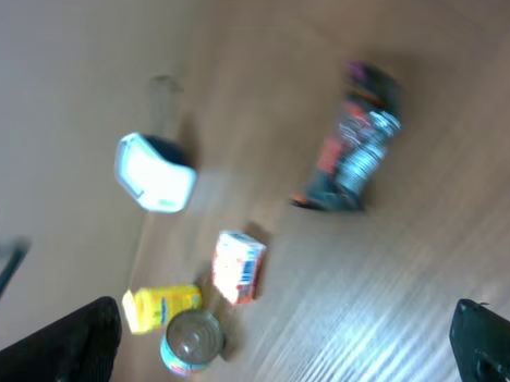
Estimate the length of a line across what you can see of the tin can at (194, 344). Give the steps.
Real span ≈ 6.8 cm
Endpoints: (169, 325), (211, 358)
Apparent span = √((211 − 169)² + (358 − 325)²) = 53 px
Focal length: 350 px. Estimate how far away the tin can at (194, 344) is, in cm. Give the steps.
Distance = focal length × real span ÷ apparent span = 350 × 6.8 ÷ 53 = 44.9 cm
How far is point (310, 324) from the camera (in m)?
0.33
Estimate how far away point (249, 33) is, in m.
0.45
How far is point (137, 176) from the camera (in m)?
0.57
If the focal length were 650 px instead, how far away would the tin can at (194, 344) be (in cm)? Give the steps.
Distance = focal length × real span ÷ apparent span = 650 × 6.8 ÷ 53 = 83.4 cm
